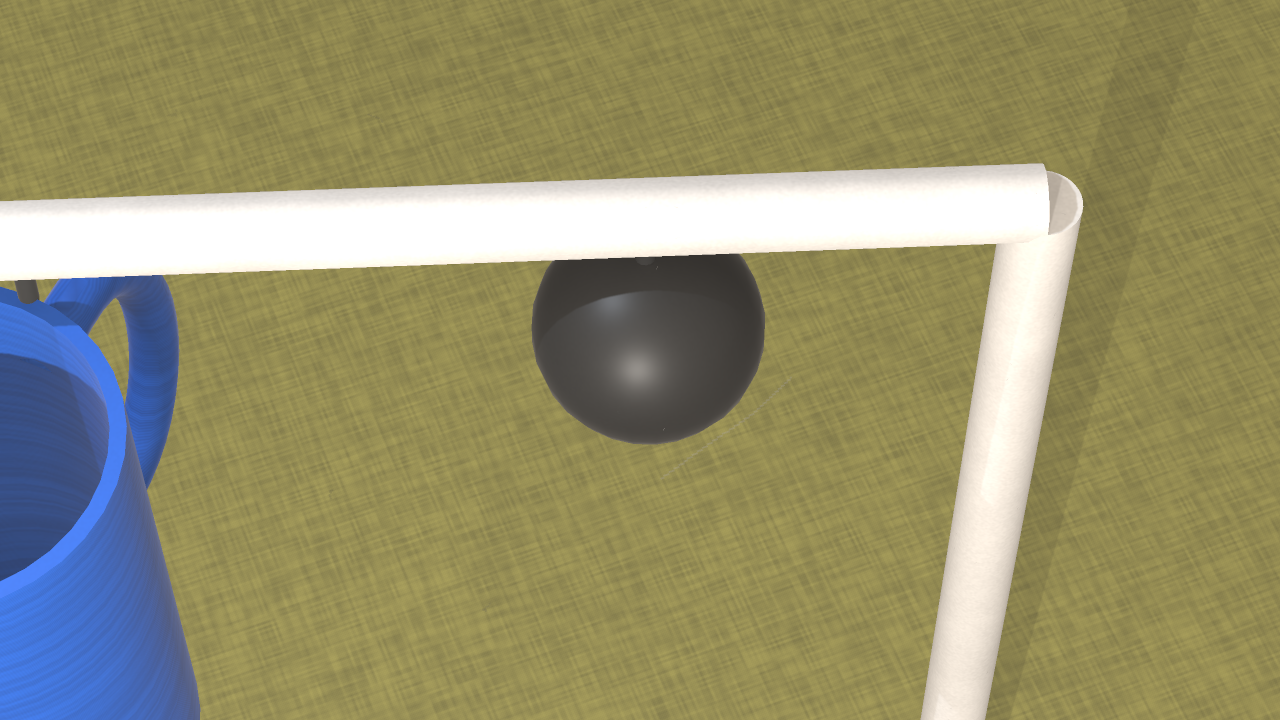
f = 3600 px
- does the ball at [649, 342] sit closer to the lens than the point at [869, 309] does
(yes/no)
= Yes.
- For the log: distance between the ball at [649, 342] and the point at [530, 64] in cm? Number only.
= 50.7
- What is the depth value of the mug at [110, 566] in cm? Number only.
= 63.2
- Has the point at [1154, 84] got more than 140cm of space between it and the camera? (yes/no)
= No.
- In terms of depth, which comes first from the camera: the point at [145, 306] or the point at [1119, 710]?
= point at [145, 306]
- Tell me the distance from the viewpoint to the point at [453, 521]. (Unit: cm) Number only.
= 104.3
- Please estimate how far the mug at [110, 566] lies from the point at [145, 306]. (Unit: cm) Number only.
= 7.3
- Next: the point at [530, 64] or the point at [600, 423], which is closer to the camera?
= point at [600, 423]
